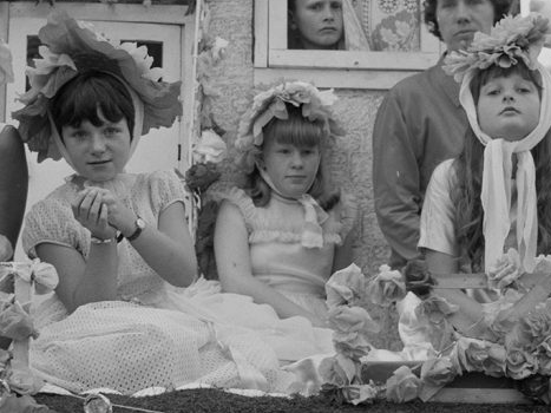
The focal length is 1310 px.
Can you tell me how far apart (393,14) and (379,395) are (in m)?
3.22

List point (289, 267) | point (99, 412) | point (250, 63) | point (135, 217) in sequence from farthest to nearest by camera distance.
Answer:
point (250, 63) > point (289, 267) > point (135, 217) > point (99, 412)

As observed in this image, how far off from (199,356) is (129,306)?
0.85 ft

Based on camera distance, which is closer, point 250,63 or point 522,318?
point 522,318

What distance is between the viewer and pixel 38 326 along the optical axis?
385 cm

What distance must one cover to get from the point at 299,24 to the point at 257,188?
1.24 metres

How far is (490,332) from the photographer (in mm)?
3234

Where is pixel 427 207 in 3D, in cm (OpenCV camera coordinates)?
(51, 0, 444)

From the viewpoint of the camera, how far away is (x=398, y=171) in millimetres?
5117

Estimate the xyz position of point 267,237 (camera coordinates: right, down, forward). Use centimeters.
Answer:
(-3, 12, 503)

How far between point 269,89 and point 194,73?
784mm

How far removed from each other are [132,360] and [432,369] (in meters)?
0.85

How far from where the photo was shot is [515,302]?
3213mm

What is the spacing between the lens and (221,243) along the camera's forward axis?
501 cm

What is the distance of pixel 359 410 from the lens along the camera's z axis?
3.19 metres

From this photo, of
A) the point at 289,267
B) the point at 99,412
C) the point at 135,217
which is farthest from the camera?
the point at 289,267

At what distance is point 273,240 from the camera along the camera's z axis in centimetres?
502

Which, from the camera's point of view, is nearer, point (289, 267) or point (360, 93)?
point (289, 267)

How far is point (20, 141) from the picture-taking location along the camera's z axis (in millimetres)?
4204

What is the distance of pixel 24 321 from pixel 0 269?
14 cm

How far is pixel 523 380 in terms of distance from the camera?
3.22 metres

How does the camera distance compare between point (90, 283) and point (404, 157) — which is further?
point (404, 157)

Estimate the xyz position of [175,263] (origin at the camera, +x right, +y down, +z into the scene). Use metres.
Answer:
(-0.31, 0.18, 4.03)
